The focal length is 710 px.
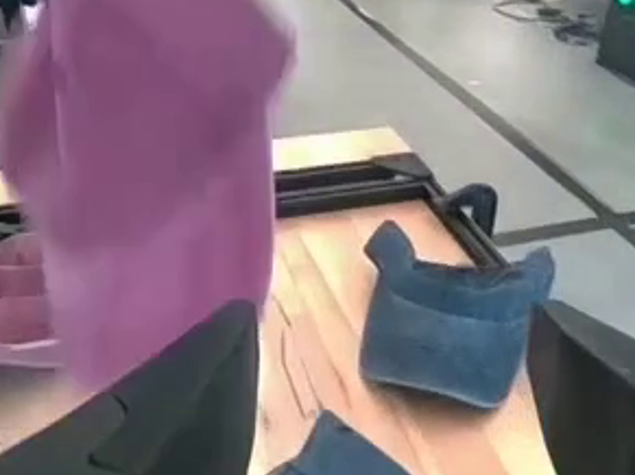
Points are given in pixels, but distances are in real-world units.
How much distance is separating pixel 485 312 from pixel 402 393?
100mm

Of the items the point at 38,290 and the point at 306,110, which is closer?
the point at 38,290

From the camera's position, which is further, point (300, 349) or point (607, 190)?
point (607, 190)

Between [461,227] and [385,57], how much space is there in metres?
2.992

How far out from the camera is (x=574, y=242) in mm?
2317

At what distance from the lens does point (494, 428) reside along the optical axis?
1.892ft

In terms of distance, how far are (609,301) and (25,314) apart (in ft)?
6.025

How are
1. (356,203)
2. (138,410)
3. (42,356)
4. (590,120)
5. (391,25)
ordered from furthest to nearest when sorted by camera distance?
(391,25) > (590,120) > (356,203) > (42,356) > (138,410)

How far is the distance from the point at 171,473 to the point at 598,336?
0.054 metres

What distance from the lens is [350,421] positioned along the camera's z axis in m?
0.578

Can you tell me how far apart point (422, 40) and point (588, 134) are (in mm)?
1200

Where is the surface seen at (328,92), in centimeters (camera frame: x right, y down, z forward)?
(5.0, -66.5, 325.9)

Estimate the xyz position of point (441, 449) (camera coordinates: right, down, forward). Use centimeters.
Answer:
(9.7, 16.6, 55.9)

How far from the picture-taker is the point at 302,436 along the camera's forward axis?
0.565 metres

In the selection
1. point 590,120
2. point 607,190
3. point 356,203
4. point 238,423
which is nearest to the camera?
point 238,423

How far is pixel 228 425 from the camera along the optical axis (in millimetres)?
91

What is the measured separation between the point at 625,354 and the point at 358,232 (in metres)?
0.720

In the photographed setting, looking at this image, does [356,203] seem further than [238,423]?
Yes

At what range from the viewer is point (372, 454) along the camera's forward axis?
0.338 meters

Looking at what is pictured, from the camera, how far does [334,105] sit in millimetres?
3152

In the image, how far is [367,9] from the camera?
4.266 m

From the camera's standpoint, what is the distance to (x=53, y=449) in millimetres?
63

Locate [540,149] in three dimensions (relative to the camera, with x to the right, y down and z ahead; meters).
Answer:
(0.896, -0.357, 2.868)
